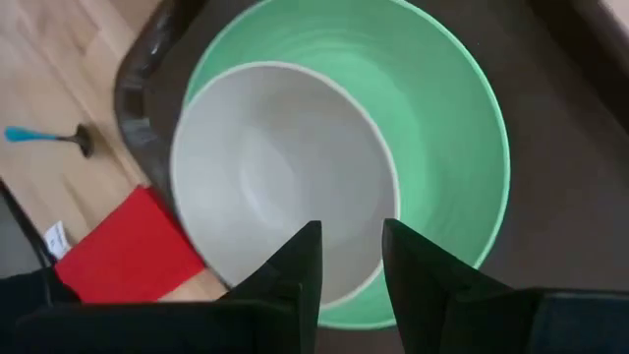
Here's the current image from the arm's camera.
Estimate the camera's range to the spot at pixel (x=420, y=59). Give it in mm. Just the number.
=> 217
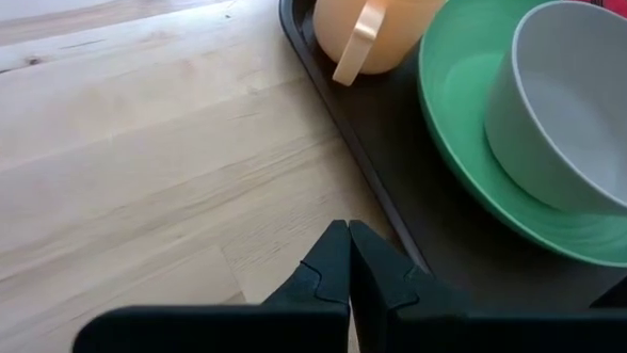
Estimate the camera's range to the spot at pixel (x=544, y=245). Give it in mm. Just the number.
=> 221
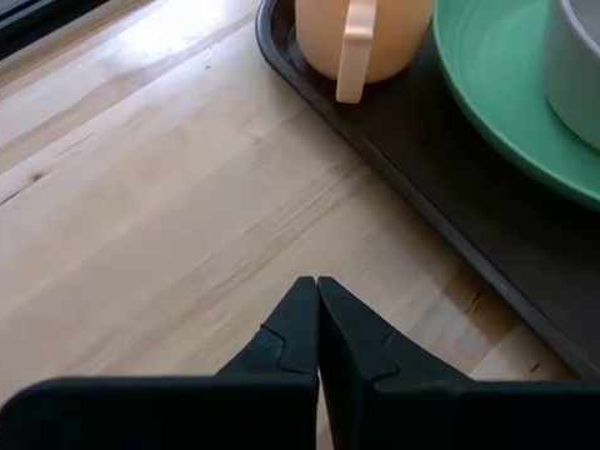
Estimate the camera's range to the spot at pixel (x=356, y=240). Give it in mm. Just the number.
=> 234
